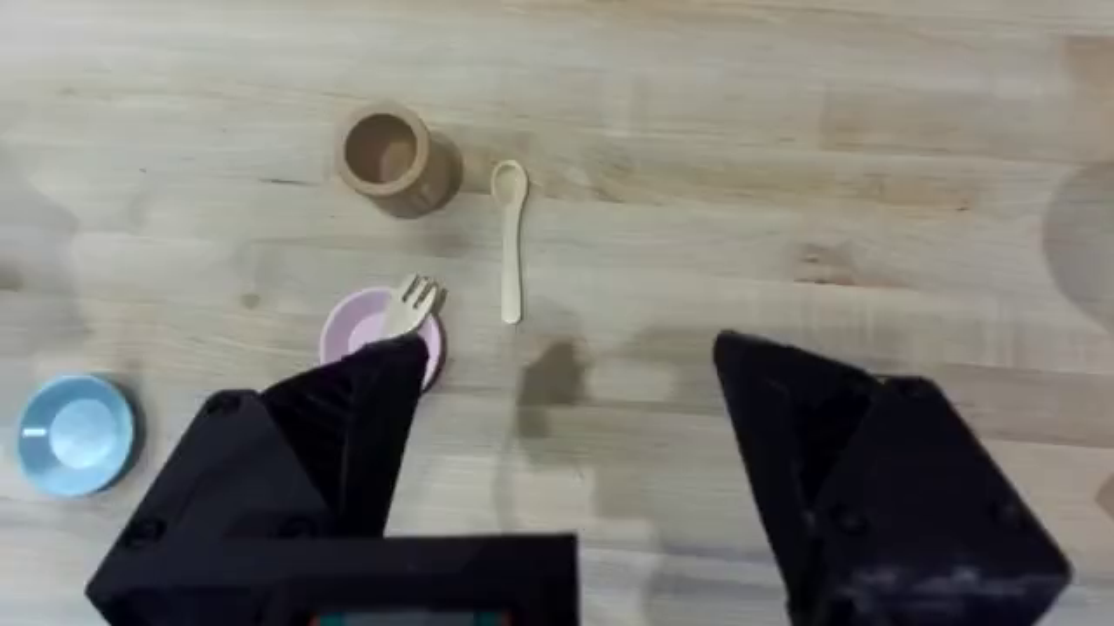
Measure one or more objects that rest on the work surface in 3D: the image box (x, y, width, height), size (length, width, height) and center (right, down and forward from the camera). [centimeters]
wooden cup: [336, 103, 125, 114], [6.4, 5.9, 5.7], [-9.9, -9.2, 40.8] cm

